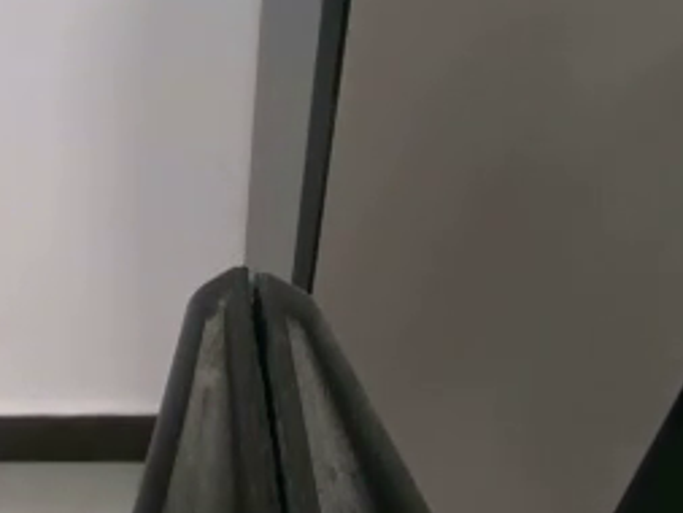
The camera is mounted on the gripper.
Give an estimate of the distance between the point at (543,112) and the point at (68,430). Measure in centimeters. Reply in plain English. Straight-line distance, the point at (543,112) to the point at (68,430): 72.0 centimeters.
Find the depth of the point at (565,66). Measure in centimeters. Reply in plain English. The distance between the lens and the point at (565,66) is 45.5 centimeters.
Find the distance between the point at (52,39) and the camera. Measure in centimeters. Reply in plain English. Seen from the camera, the point at (52,39) lies at a depth of 70.1 centimeters.
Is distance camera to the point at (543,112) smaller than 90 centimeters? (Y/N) Y.
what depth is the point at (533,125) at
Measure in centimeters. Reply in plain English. Along the camera's viewing axis, the point at (533,125) is 47.4 centimeters out.
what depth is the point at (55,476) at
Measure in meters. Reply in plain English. Looking through the camera, the point at (55,476) is about 0.993 meters away.
